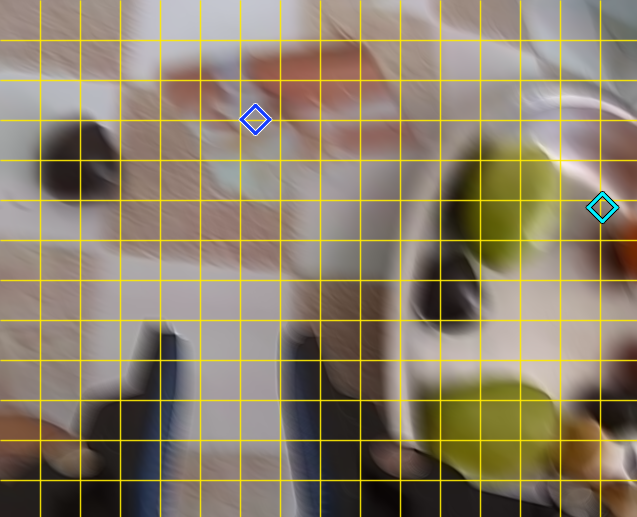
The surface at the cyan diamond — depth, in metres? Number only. 0.270
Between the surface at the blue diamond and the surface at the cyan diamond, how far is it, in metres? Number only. 0.179
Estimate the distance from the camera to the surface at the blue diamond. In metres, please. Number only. 0.207
